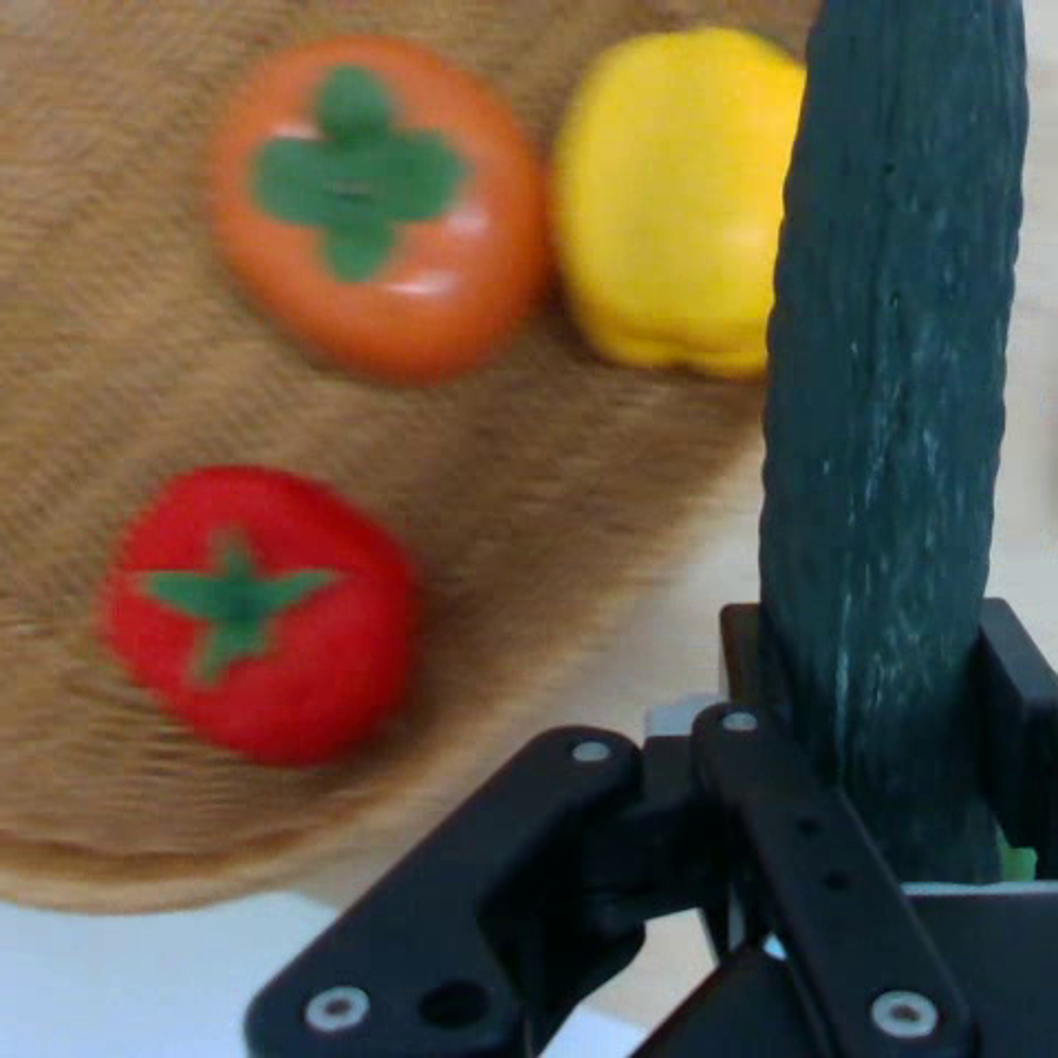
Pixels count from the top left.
Input: Planning a pinch grasp on the orange tomato: how wide is it in m? A rough figure will do.
Output: Approximately 0.09 metres.
